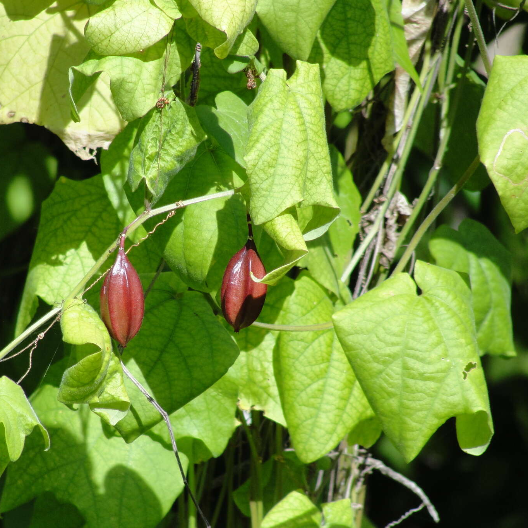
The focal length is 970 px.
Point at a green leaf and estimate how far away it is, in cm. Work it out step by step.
Pixel: (94, 473)
Edge pixels: (31, 400), (157, 521)
Span in the image = √((157 - 31)² + (521 - 400)²) = 175 px
Real span ≈ 9.6 cm
Distance from the camera = focal length × real span / span in the image = 970 × 9.6 / 175 = 53.2 cm
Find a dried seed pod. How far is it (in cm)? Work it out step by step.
Pixel: (122, 300)
Edge pixels: (121, 239), (123, 347)
Span in the image = √((123 - 121)² + (347 - 239)²) = 108 px
Real span ≈ 5.0 cm
Distance from the camera = focal length × real span / span in the image = 970 × 5.0 / 108 = 44.9 cm
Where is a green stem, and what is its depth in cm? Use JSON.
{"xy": [91, 273], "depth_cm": 45.5}
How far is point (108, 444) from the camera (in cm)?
54.0
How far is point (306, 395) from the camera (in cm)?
54.5
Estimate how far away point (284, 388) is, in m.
0.55
